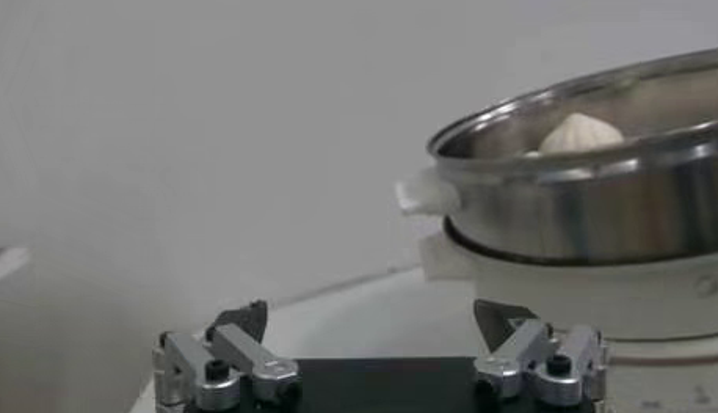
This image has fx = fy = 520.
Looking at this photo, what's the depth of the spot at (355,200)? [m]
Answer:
The depth is 0.737 m.
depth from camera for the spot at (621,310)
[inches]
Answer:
Close to 12.6 in.
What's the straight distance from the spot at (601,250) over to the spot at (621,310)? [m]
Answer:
It's about 0.042 m.
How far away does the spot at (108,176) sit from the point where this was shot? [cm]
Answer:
Estimated at 70.7 cm.
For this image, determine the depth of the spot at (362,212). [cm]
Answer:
The depth is 74.3 cm.
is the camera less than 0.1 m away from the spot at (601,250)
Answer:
no
